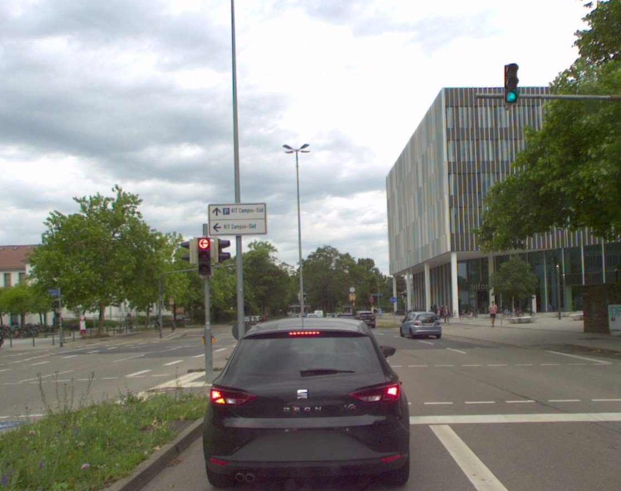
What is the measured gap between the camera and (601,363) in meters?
14.1

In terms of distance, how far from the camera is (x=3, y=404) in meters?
10.4

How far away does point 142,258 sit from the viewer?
46.8m

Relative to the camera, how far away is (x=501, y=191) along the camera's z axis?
2128 cm

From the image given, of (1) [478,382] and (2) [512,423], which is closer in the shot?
(2) [512,423]

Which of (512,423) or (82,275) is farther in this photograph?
(82,275)

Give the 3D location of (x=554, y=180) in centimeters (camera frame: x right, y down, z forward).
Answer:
(833, -213, 1853)

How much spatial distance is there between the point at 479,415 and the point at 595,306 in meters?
21.0

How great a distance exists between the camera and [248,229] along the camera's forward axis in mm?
16427

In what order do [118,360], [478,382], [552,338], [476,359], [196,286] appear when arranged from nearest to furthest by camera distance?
[478,382], [476,359], [118,360], [552,338], [196,286]

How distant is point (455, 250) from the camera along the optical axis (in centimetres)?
6548

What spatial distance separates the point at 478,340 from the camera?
1031 inches

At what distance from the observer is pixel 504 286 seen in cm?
4865

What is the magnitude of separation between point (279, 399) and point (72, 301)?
46827 millimetres

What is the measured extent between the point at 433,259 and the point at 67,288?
50711 mm

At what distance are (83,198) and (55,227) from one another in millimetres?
3136

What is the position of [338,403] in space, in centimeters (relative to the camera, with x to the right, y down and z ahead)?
(21, 116, 393)

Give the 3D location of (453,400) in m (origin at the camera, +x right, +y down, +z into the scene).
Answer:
(2.38, 2.54, 8.71)

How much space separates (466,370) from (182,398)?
735 centimetres

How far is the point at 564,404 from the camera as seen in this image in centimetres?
799

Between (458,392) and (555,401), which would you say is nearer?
(555,401)

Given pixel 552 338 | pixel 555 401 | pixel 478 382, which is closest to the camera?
pixel 555 401

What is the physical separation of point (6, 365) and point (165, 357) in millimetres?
6875
